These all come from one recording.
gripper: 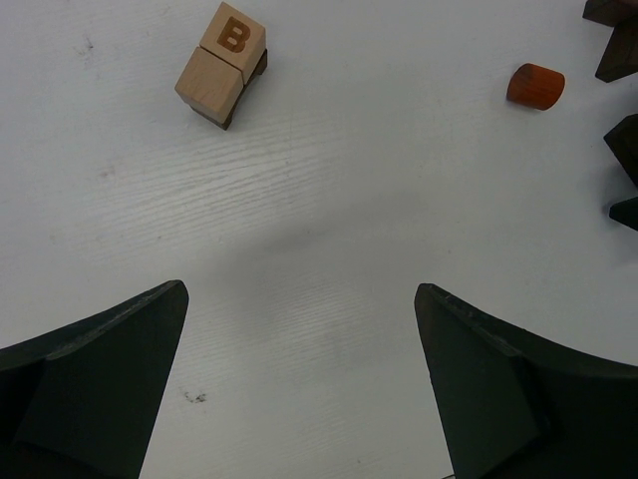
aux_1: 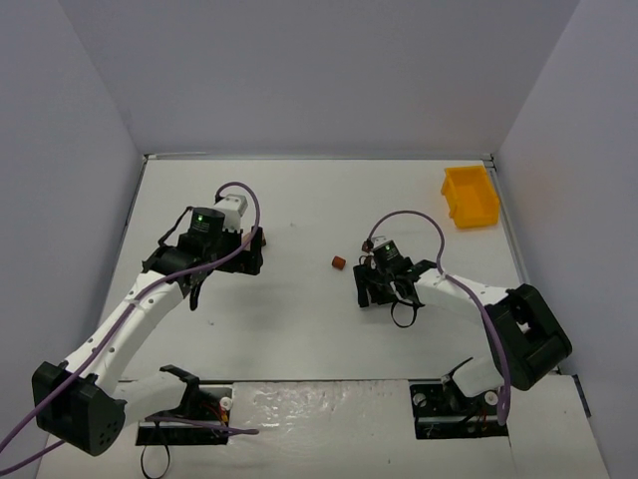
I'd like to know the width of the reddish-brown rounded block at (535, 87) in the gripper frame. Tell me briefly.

I'd say 3.8 cm.

